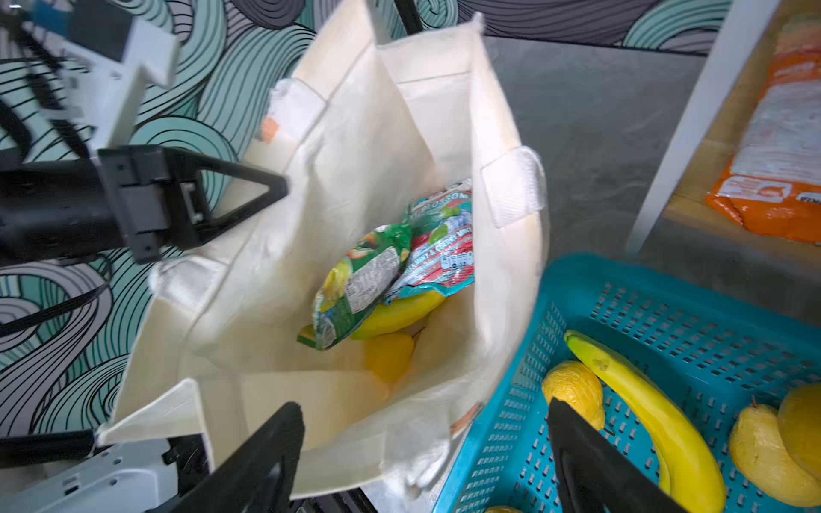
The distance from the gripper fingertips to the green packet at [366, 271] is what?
180 millimeters.

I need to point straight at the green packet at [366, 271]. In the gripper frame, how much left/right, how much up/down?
47 millimeters left, 46 millimeters down.

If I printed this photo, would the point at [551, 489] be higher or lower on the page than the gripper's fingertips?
Lower.

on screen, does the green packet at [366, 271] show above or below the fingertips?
Above.

